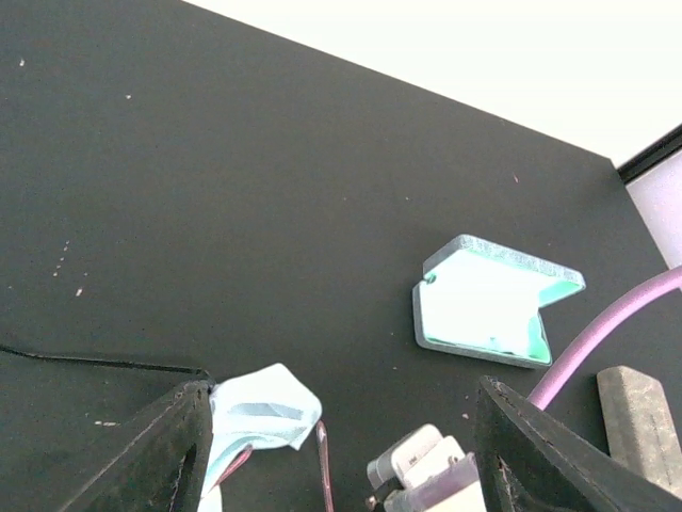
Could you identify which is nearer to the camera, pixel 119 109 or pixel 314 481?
pixel 314 481

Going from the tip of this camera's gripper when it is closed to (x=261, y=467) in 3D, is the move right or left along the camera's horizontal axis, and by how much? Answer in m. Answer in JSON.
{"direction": "left", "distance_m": 0.057}

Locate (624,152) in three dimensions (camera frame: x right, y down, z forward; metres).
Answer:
(0.551, -0.209, 0.803)

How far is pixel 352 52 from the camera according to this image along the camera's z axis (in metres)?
0.594

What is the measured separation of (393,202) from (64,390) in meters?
0.356

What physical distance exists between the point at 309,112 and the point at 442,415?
1.194 ft

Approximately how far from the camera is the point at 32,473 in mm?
237

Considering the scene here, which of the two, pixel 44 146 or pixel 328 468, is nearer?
pixel 328 468

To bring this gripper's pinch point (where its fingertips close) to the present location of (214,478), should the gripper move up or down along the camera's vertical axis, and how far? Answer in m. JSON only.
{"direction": "down", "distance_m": 0.102}

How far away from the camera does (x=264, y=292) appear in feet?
1.170

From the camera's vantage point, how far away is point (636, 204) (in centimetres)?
82.4

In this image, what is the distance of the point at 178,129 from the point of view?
1.329 feet

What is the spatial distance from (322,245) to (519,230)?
0.302 metres

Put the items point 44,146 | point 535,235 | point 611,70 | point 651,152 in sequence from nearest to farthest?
point 44,146, point 535,235, point 611,70, point 651,152

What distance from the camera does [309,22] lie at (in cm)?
55.3

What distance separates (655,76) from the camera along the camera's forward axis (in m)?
0.658

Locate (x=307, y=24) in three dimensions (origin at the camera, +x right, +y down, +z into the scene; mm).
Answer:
(-46, -315, 554)

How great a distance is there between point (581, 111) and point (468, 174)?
0.305m

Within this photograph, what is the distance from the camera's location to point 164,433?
0.074 m

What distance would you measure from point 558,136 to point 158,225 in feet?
2.347

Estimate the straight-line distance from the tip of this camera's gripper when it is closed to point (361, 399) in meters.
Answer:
0.264

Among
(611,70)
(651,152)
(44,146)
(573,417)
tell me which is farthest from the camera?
(651,152)

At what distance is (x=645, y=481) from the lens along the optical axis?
5.5cm

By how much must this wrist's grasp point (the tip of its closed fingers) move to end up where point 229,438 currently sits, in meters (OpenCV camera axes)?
(-0.074, 0.084, 0.175)

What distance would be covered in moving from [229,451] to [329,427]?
86 mm

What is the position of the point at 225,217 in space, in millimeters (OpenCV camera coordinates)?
(-106, -38, 378)

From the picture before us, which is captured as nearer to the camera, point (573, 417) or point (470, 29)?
point (573, 417)
